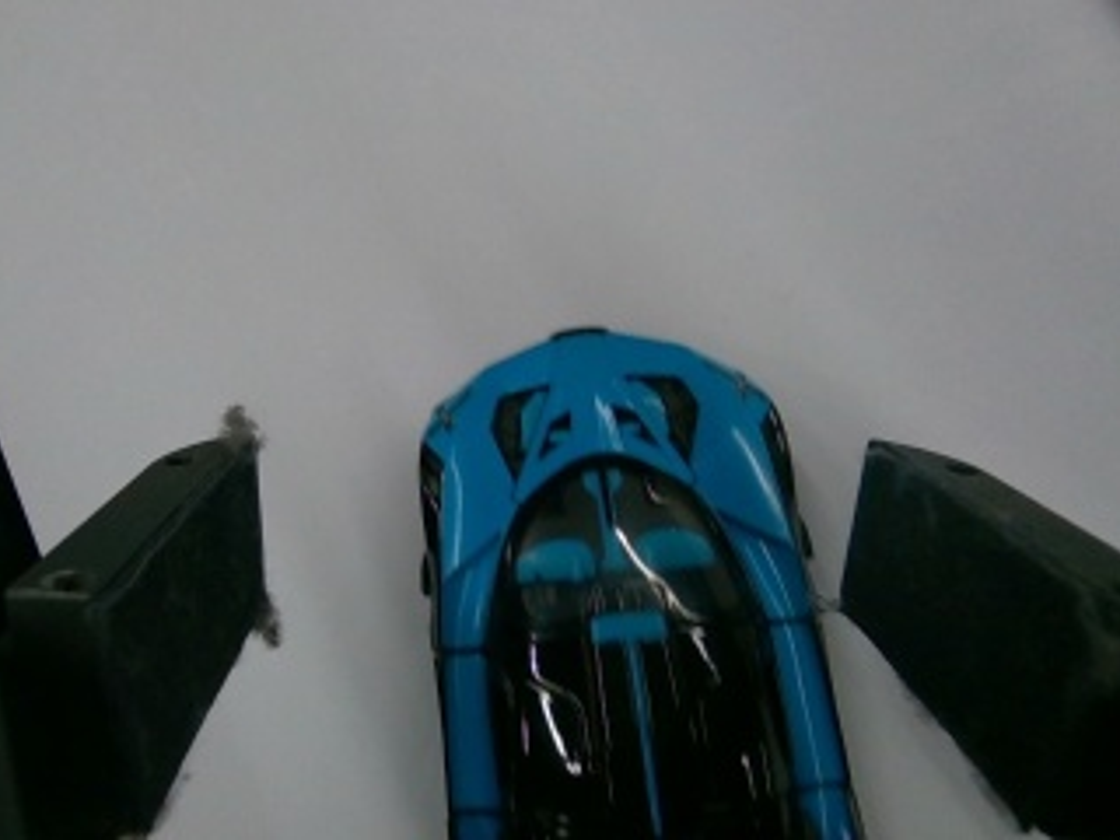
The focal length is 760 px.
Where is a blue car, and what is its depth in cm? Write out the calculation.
Position in the image: (635, 701)
Edges: (432, 613), (801, 574)
Apparent span = sqrt((801 - 432)^2 + (613 - 574)^2) = 371 px
True span: about 6.3 cm
Distance = focal length * true span / apparent span = 760 * 6.3 / 371 = 12.9 cm
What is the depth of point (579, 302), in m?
0.173
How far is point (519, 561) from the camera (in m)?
0.131
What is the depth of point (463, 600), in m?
0.130
